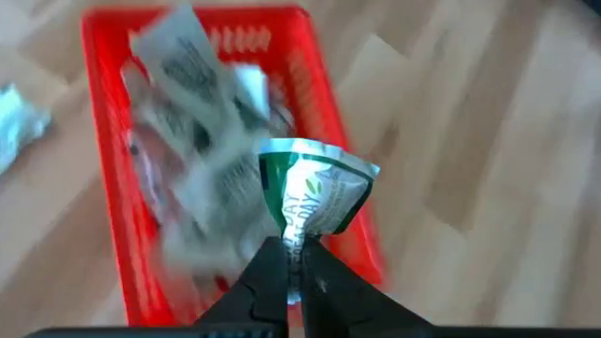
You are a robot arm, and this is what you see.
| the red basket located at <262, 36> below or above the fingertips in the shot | Above |
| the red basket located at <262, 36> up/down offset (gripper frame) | Up: 0.074 m |
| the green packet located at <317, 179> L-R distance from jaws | Right: 0.007 m |
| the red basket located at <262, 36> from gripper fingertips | 0.140 m |
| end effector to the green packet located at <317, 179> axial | 0.009 m |
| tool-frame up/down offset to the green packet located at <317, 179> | Up: 0.023 m |
